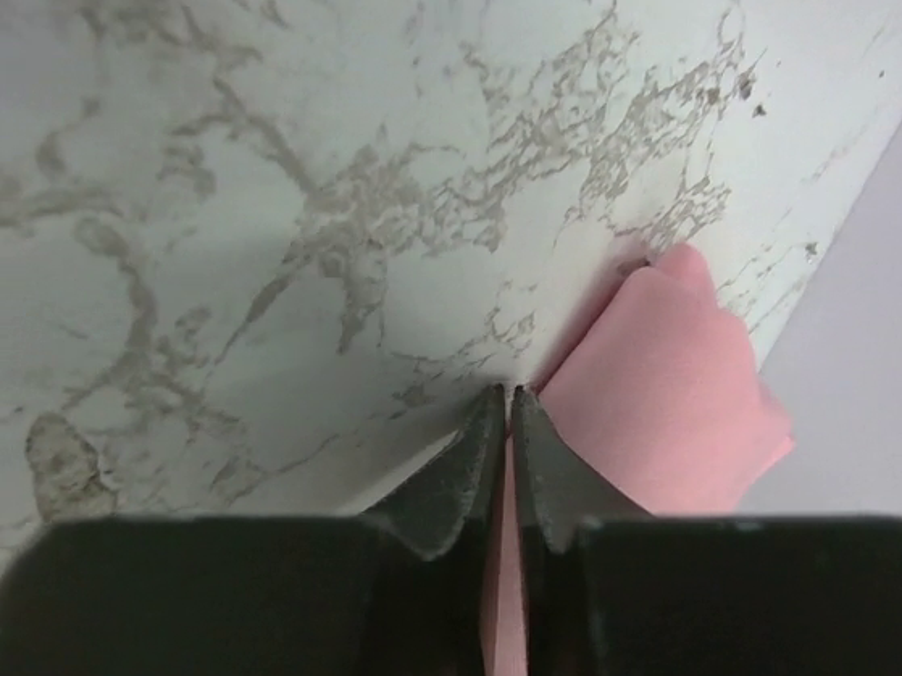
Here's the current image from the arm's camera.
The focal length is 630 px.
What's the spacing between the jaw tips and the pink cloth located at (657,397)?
3.8 cm.
